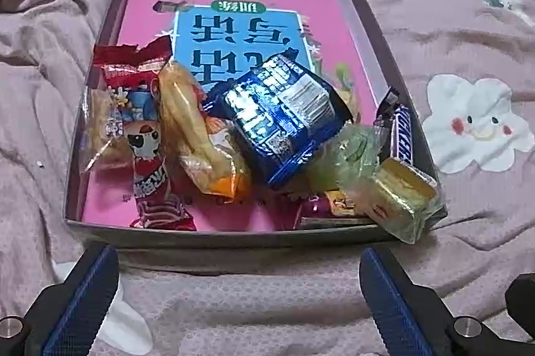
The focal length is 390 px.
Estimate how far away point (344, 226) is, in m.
0.223
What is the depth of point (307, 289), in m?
0.212
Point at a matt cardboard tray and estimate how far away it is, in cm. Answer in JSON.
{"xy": [231, 7], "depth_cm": 35.1}
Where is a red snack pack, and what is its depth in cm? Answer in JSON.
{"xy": [129, 70], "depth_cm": 17.6}
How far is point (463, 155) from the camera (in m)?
0.288
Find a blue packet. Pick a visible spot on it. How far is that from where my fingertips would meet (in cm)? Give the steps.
Where the fingertips would meet: at (241, 246), depth ≈ 13.1 cm
Blue packet: at (280, 107), depth ≈ 20.6 cm
Forward = object depth − fingertip depth = 20.6 − 13.1 = 7.5 cm
Right of the fingertips ≈ 2.1 cm
Down from the fingertips ≈ -5.5 cm
Straight-line distance = √(forward² + right² + down²) = √(7.5² + 2.1² + (-5.5)²) = 9.5 cm
